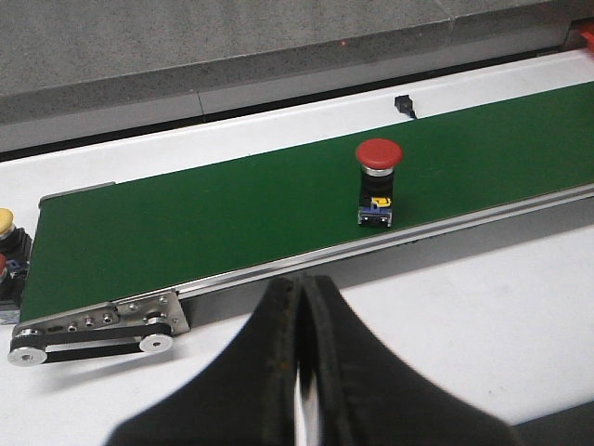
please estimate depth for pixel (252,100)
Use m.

0.667 metres

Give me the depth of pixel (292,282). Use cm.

11.2 centimetres

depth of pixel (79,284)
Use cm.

39.6 centimetres

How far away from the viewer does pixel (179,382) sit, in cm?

40.0 centimetres

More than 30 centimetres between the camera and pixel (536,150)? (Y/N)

Y

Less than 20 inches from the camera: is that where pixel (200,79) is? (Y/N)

N

